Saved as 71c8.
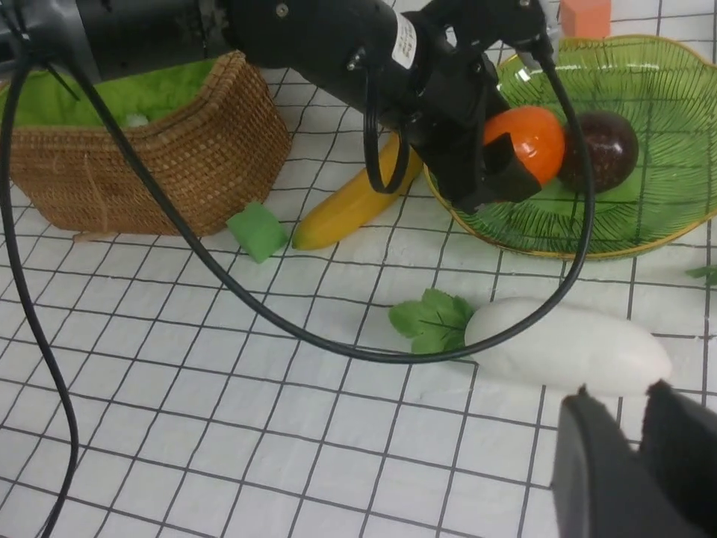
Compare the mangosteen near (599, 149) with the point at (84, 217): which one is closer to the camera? The mangosteen near (599, 149).
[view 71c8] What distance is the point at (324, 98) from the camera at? 0.726 meters.
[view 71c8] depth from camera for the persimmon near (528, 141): 0.459 meters.
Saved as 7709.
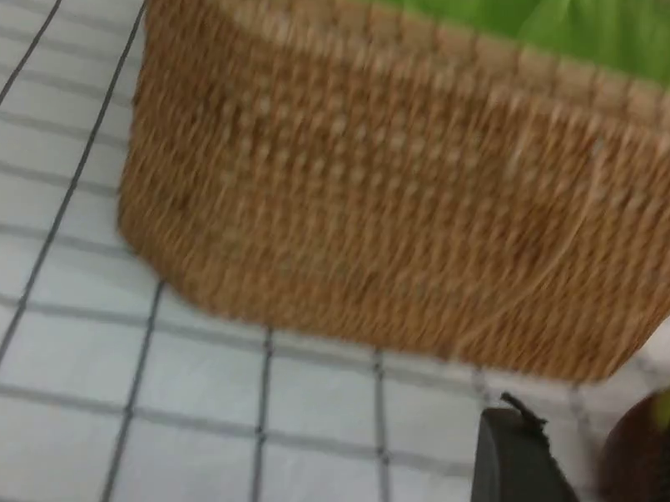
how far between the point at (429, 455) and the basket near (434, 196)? 0.097 meters.
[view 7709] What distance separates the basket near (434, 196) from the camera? 0.278 meters.
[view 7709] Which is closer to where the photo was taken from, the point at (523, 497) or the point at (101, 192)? The point at (523, 497).
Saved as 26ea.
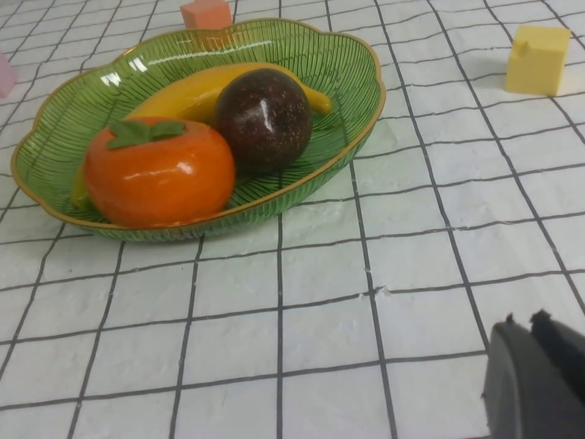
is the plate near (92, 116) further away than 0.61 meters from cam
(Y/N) N.
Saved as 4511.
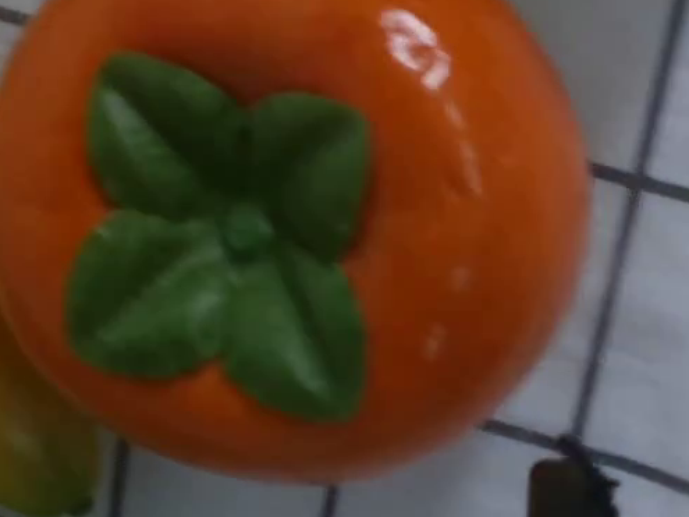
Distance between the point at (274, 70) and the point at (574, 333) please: 0.079 meters.
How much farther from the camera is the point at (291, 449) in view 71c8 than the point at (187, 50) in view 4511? 0.324 meters.
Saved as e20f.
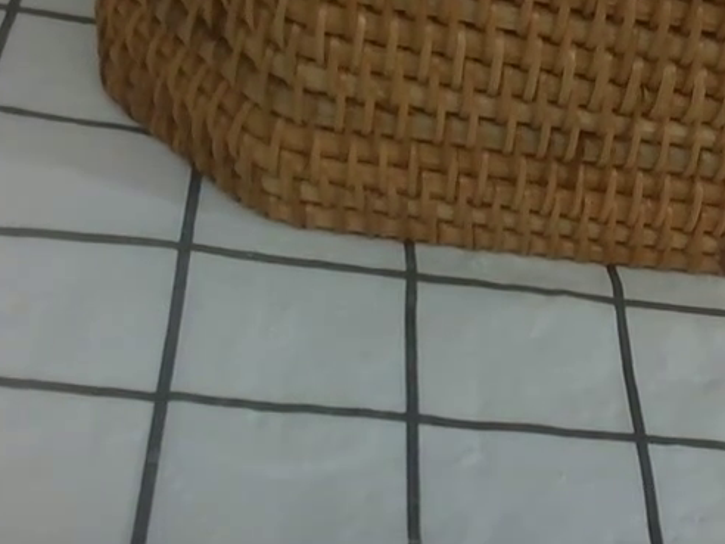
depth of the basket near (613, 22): 0.259 meters.
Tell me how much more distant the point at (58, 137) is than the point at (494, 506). 0.059 meters.
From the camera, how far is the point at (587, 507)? 0.258 meters.
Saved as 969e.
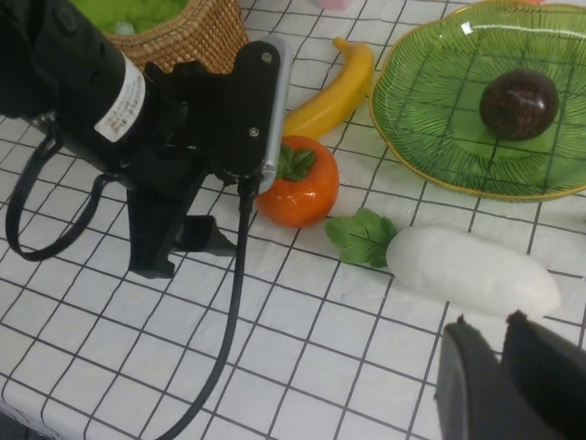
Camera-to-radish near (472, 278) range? 0.408 meters.
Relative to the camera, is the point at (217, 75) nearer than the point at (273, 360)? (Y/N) Y.
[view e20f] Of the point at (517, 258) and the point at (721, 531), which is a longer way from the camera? The point at (517, 258).
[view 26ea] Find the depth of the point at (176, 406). 0.252 meters.
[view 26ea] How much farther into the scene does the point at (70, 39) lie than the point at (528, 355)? 0.514 meters.
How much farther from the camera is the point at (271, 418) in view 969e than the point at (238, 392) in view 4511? 0.265 meters.
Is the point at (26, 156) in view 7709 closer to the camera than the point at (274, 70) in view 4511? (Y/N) N.
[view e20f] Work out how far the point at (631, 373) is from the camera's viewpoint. 0.287 meters.
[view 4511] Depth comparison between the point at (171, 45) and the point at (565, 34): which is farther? The point at (565, 34).
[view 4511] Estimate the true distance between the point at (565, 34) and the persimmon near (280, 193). 0.069 meters.
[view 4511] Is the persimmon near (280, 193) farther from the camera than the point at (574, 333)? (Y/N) N.
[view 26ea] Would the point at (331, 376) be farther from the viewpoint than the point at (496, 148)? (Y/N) N.
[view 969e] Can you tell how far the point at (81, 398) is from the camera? 0.463 meters.
